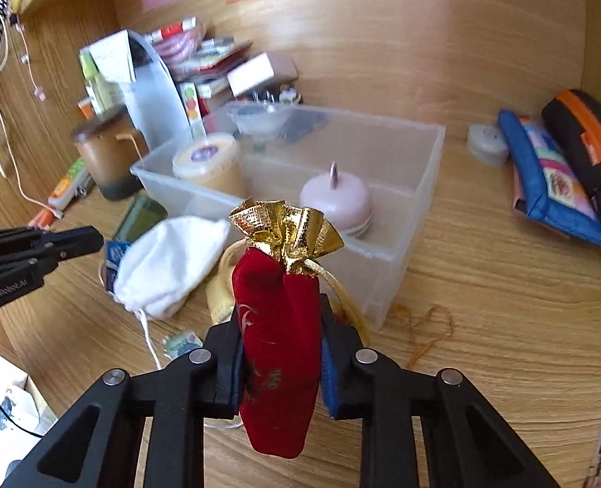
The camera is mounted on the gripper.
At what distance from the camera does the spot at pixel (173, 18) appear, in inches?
13.3
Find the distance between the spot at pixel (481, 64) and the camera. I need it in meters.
0.257
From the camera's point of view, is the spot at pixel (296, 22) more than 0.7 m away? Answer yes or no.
no
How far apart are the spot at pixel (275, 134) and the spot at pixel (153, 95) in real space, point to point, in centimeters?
19.8
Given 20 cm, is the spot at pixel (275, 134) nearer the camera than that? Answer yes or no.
no
